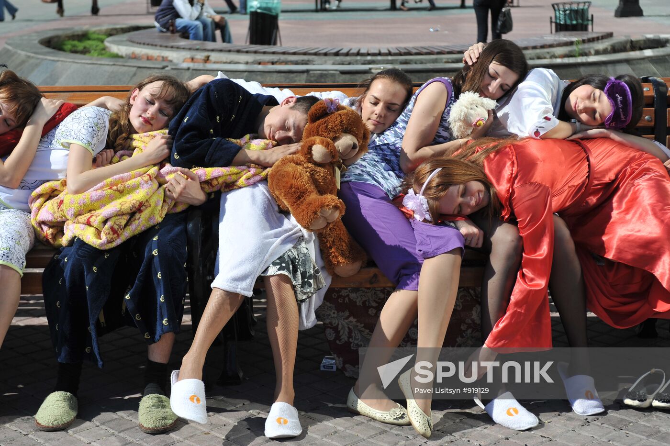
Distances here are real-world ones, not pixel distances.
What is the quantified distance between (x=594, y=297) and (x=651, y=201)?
0.49 metres

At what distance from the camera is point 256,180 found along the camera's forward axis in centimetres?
336

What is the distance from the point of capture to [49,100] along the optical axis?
370 cm

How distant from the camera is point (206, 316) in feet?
9.89

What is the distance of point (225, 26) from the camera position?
10367 mm

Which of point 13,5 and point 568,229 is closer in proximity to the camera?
point 568,229

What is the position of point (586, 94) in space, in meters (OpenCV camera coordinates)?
(1.25, -0.64, 3.68)

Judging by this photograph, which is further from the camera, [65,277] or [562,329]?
[562,329]

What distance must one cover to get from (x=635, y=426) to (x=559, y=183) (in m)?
1.09

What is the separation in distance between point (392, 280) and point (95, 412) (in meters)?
1.39

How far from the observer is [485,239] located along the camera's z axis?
3254mm

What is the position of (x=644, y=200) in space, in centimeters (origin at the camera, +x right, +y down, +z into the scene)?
(138, -10, 329)

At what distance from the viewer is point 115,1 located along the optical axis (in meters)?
24.7

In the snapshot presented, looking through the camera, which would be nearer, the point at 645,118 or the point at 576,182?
the point at 576,182

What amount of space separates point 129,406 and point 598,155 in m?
2.45

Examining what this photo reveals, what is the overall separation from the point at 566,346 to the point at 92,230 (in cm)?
241

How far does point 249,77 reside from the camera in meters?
6.06

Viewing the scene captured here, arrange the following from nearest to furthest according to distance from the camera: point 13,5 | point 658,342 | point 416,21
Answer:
point 658,342
point 416,21
point 13,5

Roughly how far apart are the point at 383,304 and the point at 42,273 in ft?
5.06

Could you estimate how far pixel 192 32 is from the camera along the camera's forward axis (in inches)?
366

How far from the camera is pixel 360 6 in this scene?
849 inches

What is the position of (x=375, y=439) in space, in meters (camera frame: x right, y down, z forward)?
(0.16, 0.86, 2.93)

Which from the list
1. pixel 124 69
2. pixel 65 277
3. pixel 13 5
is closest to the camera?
pixel 65 277
